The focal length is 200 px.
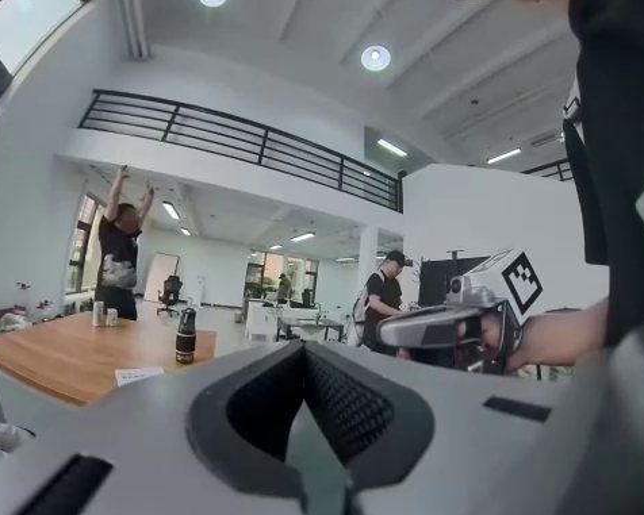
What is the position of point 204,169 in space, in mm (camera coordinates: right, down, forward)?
(-1581, -1188, 2351)

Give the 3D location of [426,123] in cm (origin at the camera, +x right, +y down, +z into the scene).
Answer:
(303.7, -366.6, 478.4)

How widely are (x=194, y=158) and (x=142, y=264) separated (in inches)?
209.70

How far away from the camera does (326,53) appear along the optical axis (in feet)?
10.598

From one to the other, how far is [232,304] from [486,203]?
22.882 feet

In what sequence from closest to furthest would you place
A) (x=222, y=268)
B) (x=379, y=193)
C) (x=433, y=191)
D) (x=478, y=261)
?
(x=478, y=261) < (x=433, y=191) < (x=379, y=193) < (x=222, y=268)

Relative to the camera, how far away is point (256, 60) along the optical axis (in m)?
2.734

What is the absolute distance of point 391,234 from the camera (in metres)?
4.075

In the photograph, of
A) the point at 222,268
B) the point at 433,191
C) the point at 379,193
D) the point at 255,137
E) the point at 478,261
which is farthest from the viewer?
the point at 222,268

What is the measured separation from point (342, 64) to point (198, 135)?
3664 millimetres

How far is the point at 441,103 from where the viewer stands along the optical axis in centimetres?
400.9

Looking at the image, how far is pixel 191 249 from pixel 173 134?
4.482 meters

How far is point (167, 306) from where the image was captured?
14.967 feet

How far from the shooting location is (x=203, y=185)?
2442 mm

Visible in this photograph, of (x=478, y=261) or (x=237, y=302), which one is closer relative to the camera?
(x=478, y=261)

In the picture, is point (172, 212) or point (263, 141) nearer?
point (263, 141)

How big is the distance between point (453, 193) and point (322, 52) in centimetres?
400.0

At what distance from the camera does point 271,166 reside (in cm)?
299.7

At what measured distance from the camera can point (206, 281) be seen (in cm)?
605.0

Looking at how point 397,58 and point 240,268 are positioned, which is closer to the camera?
point 397,58

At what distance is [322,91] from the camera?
334.4cm

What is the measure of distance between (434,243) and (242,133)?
3662 mm

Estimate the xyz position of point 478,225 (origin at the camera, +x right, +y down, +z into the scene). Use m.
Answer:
(2.278, -0.425, 2.612)
